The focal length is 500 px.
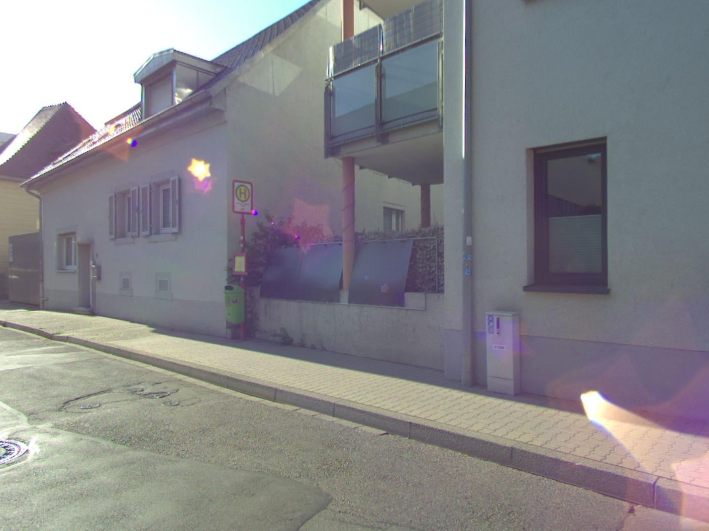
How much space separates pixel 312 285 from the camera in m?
8.72

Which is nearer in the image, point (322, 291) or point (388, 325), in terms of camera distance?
point (388, 325)

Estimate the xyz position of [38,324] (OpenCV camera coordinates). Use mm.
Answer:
(-7997, 1451, 12505)

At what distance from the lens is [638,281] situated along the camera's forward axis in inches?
197

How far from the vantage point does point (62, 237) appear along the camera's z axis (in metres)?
17.5

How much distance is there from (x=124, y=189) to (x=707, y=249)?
1303cm

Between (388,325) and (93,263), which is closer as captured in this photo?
(388,325)

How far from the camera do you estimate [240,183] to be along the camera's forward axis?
378 inches

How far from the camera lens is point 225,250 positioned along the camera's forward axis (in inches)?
397

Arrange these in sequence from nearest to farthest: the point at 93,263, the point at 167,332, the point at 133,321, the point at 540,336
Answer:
the point at 540,336 < the point at 167,332 < the point at 133,321 < the point at 93,263

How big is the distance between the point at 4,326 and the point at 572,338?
14079mm

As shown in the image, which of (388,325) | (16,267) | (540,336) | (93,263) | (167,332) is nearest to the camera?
(540,336)

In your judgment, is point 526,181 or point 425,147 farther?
point 425,147

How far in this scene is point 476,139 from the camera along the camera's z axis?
6077 mm

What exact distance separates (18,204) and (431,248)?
2673 cm

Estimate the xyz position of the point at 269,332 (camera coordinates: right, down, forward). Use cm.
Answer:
(-162, 123, 954)

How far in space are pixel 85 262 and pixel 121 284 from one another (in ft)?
10.8

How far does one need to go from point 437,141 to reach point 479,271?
2.38 metres

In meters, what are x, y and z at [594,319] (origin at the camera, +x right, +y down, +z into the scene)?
(2.47, 0.54, 5.23)

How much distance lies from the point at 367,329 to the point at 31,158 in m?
28.3

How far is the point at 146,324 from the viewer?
1203cm

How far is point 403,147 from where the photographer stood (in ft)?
25.7

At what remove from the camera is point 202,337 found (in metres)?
9.92
